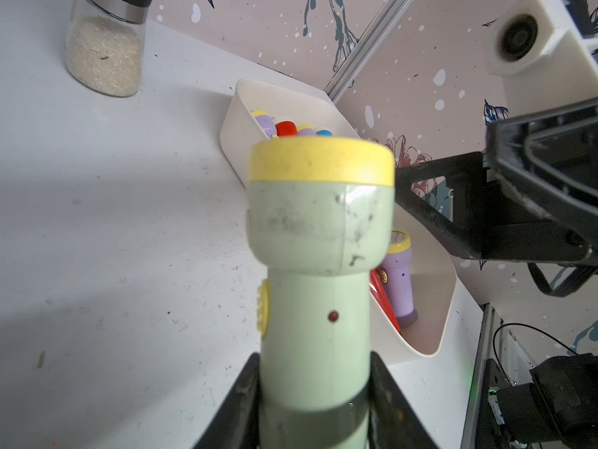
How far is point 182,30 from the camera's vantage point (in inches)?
18.55

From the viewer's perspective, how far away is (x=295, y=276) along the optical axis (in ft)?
0.21

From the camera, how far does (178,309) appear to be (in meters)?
0.20

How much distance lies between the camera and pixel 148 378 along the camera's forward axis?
0.17 m

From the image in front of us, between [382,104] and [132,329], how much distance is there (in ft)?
2.50

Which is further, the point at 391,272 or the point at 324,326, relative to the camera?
the point at 391,272

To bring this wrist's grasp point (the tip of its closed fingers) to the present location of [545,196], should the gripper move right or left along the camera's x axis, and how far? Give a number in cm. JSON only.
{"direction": "right", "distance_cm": 8.2}

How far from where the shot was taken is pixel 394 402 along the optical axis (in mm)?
69

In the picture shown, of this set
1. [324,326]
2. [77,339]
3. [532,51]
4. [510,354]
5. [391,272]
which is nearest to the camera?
[324,326]

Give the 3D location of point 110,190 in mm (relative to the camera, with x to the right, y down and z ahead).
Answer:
(-161, -27, 225)

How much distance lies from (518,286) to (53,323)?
31.64 inches

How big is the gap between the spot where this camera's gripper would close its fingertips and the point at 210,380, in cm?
13.3

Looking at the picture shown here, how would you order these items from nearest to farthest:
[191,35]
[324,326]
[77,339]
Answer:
1. [324,326]
2. [77,339]
3. [191,35]

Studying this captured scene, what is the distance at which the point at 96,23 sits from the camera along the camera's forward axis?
23.1cm

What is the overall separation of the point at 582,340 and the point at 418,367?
50.1 centimetres

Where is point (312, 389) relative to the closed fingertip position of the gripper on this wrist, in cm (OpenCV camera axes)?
(-0.2, -0.9, -3.1)

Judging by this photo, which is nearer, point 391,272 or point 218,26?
point 391,272

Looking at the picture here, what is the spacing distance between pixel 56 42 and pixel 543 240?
0.45 m

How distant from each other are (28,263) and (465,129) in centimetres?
76.0

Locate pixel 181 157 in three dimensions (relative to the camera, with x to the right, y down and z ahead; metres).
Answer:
(-0.132, -0.071, 0.290)

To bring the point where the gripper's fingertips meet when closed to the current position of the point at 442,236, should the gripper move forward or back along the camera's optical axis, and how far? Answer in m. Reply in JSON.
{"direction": "forward", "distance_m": 0.051}

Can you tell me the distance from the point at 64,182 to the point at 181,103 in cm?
18.0

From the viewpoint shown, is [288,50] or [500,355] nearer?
[500,355]

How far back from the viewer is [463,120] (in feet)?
1.95

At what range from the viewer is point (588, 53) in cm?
12.2

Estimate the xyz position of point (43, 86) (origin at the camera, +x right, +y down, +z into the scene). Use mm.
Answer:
(-232, -117, 239)

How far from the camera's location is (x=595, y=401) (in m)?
0.28
